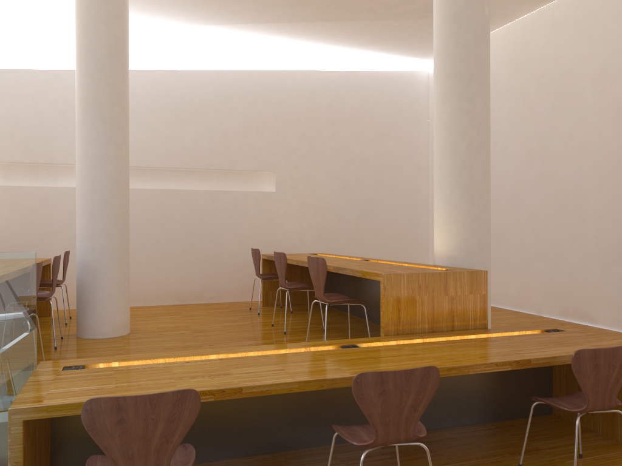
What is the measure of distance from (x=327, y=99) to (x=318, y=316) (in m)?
3.05

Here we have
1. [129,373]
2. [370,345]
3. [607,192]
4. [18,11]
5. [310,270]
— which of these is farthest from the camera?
[18,11]

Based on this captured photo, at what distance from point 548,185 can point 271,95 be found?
3465mm

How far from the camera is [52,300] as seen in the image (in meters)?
6.02

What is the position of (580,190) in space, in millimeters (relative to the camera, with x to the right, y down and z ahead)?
(2524, -400, 5037)

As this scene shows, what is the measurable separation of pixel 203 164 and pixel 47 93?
1.87 meters

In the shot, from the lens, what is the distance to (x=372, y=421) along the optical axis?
2.13 metres

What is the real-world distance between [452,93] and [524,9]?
90.2 inches

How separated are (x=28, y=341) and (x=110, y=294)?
197cm

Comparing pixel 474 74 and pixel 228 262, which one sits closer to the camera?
pixel 474 74

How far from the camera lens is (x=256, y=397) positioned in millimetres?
2987

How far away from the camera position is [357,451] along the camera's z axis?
304 cm

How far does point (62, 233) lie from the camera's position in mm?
6054

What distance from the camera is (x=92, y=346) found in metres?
4.09

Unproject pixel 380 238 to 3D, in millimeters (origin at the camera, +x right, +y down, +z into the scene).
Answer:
(946, 70, 7330)

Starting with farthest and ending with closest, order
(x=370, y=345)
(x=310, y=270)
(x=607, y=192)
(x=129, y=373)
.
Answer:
(x=607, y=192) → (x=310, y=270) → (x=370, y=345) → (x=129, y=373)

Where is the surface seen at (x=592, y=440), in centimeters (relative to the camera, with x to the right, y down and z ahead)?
(166, 123, 319)

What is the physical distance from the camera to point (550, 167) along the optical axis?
5405 millimetres

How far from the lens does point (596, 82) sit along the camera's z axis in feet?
16.0

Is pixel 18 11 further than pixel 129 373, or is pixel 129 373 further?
pixel 18 11

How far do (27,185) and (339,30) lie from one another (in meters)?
4.00

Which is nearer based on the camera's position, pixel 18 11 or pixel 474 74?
pixel 474 74

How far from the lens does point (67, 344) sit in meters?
4.16
